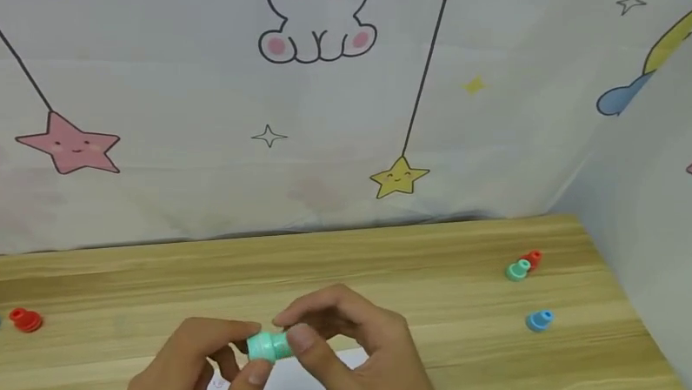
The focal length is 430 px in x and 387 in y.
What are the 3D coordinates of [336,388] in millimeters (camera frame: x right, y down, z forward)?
(-6, 134, 261)

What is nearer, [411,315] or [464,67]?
[464,67]

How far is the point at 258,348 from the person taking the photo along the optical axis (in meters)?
0.268

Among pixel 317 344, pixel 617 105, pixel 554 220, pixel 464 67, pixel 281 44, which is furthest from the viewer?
pixel 554 220

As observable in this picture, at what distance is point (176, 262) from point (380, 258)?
0.979 feet

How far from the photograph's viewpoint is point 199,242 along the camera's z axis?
0.629 meters

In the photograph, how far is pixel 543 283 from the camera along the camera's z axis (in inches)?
25.09

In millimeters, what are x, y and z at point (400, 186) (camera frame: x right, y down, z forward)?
(81, -14, 640)

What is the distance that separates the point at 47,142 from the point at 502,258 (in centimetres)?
62.8

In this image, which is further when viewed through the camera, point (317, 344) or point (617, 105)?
point (617, 105)

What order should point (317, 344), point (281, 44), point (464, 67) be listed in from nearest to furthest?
point (317, 344), point (281, 44), point (464, 67)

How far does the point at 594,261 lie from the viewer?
67.2cm

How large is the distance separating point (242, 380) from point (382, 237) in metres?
0.440

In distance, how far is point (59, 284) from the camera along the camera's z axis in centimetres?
55.7

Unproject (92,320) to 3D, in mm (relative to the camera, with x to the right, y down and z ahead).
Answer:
(-324, 178, 528)

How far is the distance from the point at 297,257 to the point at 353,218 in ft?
0.376

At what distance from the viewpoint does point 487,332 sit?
583 millimetres

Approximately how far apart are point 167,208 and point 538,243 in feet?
1.852

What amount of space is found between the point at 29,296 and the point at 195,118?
35.7 centimetres

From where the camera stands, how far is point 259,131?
0.495 metres

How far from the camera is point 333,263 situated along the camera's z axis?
0.632 meters

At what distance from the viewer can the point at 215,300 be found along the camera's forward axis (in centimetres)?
57.2
